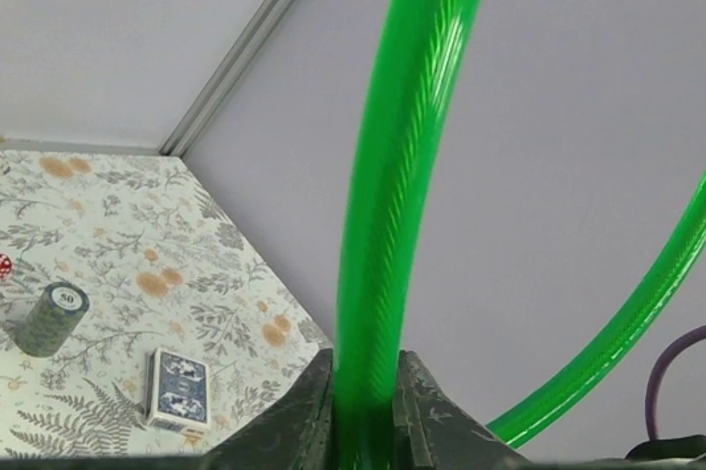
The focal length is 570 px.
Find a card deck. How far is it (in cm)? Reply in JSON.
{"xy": [178, 387], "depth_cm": 60.1}
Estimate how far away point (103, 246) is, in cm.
69.1
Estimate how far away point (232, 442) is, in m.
0.086
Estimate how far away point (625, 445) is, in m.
0.774
